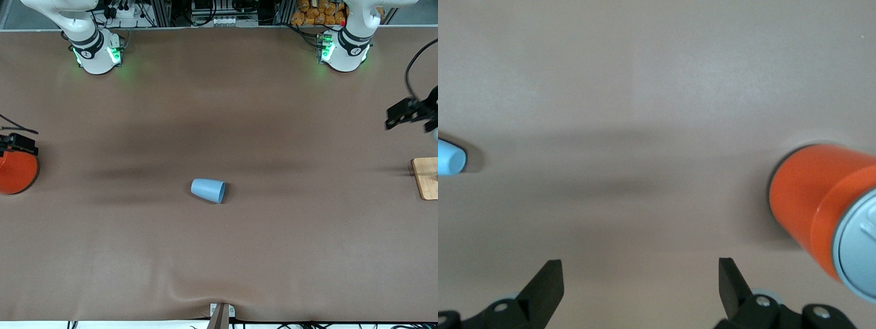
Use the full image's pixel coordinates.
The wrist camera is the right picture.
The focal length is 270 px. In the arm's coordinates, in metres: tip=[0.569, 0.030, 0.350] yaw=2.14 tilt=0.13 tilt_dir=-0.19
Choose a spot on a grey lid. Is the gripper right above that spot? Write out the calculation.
Grey lid: pixel (859, 254)
Going straight down, the gripper lands at: (667, 158)
Offset right in the picture ≈ 0.235 m
Offset up in the picture ≈ -0.078 m
Picture right, in the arm's axes = (cos(yaw), sin(yaw)) = (cos(2.14), sin(2.14)) = (-0.539, 0.842)
Picture up, in the arm's axes = (-sin(yaw), cos(yaw)) = (-0.842, -0.539)
Move = offset right × picture right + offset up × picture up = 0.235 × (-0.539, 0.842) + (-0.078) × (-0.842, -0.539) = (-0.061, 0.240) m
New position = tip + move = (0.569, 0.030) + (-0.061, 0.240) = (0.508, 0.270) m
Length of the move = √((-0.061)² + 0.240²) = 0.248 m
Lined up (within 0.02 m)? 0.248 ≥ 0.02, so no
